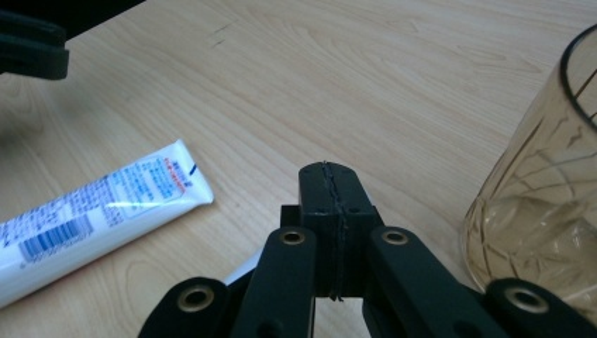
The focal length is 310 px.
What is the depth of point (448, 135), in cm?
19.7
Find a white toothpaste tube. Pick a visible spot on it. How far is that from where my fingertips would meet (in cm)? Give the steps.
Where the fingertips would meet: at (322, 186), depth ≈ 11.2 cm
White toothpaste tube: at (75, 228), depth ≈ 16.1 cm
Ahead = object depth − fingertip depth = 16.1 − 11.2 = 4.9 cm
Right of the fingertips ≈ -12.6 cm
Down from the fingertips ≈ 2.5 cm
Total distance = √(ahead² + right² + down²) = √(4.9² + (-12.6)² + 2.5²) = 13.7 cm
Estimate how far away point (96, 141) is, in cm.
24.1
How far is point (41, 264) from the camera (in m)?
0.155
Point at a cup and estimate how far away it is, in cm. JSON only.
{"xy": [531, 216], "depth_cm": 9.7}
